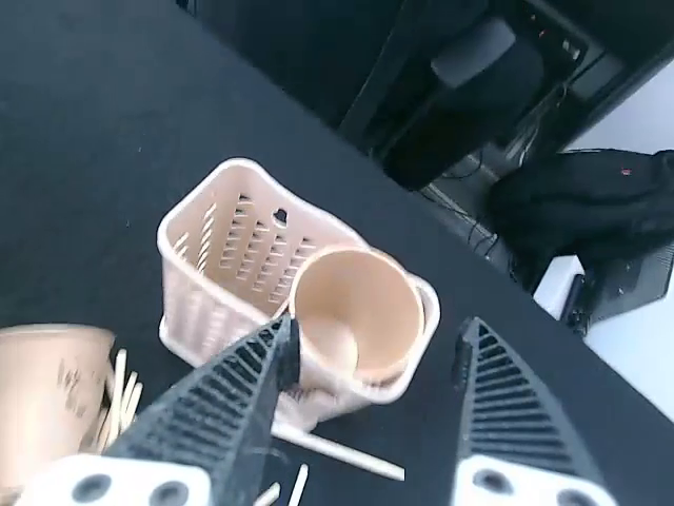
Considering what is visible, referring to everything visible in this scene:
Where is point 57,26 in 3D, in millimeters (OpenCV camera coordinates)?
(-250, -200, 437)

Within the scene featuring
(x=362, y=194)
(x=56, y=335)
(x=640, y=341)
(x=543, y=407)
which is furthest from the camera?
(x=640, y=341)

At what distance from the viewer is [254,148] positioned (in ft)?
1.468

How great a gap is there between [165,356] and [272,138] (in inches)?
8.72

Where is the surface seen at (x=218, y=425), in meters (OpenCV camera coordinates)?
(-0.021, 0.034, 0.090)

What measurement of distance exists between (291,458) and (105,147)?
29.1 cm

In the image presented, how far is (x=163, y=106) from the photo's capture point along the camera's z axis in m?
0.436

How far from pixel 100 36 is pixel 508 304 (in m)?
0.459

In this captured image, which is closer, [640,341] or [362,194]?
[362,194]

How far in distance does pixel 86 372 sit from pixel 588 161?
3.382 feet

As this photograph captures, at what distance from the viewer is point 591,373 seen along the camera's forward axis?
458 millimetres

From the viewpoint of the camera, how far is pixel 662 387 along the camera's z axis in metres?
0.778

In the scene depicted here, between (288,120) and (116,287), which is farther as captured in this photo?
(288,120)

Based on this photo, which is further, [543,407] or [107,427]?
[107,427]

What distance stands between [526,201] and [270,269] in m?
0.900

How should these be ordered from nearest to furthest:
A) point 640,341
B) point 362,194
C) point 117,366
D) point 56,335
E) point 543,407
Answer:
point 543,407, point 56,335, point 117,366, point 362,194, point 640,341

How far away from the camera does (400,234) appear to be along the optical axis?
0.457 m

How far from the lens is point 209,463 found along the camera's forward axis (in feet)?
0.269

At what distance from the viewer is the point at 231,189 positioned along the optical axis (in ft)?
0.988

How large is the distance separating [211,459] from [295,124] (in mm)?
420

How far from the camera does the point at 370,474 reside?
36.6 centimetres

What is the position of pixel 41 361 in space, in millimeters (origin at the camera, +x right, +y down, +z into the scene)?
(-169, 67, 280)

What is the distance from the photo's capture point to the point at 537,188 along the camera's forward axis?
1.082 meters
